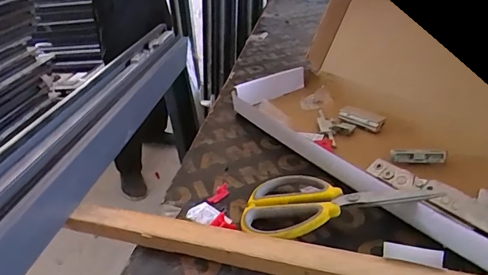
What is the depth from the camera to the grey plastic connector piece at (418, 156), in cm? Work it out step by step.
Edges: (389, 155), (446, 155)
Real span parallel to the image plane ≈ 5.9 cm
Apparent span = 446 − 389 = 57 px
Focal length ≈ 410 px
Distance = focal length × real span / apparent span = 410 × 5.9 / 57 = 42.4 cm
